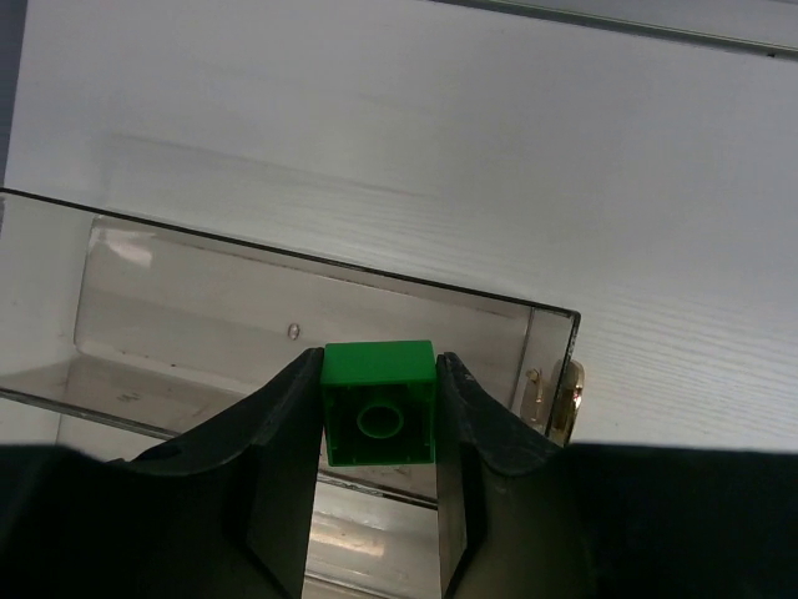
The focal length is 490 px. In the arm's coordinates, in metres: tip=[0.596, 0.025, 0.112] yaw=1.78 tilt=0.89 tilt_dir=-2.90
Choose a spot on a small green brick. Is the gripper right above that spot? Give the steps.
Small green brick: pixel (378, 386)
Spot straight below the gripper: (376, 362)
Offset right in the image ≈ 0.002 m
Offset up in the image ≈ -0.005 m
Image right, in the arm's axes = (cos(yaw), sin(yaw)) = (cos(1.78), sin(1.78)) = (-0.208, 0.978)
Image up, in the arm's axes = (-sin(yaw), cos(yaw)) = (-0.978, -0.208)
Move = offset right · image right + offset up · image up = 0.002 · (-0.208, 0.978) + (-0.005) · (-0.978, -0.208) = (0.004, 0.003) m
Target = tip + move = (0.596, 0.025) + (0.004, 0.003) = (0.600, 0.028) m
Distance to move = √(0.004² + 0.003²) = 0.005 m
Lined up (within 0.02 m)? 0.005 < 0.02, so yes
